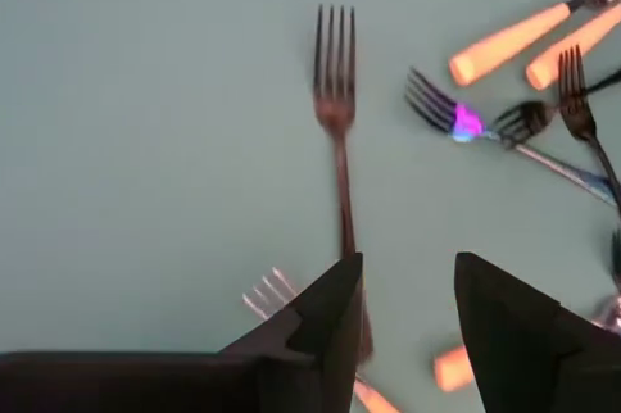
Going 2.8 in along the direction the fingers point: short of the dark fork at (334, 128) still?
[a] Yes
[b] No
[a] Yes

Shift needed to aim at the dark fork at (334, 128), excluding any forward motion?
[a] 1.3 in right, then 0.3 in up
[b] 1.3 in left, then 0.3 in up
[b] 1.3 in left, then 0.3 in up

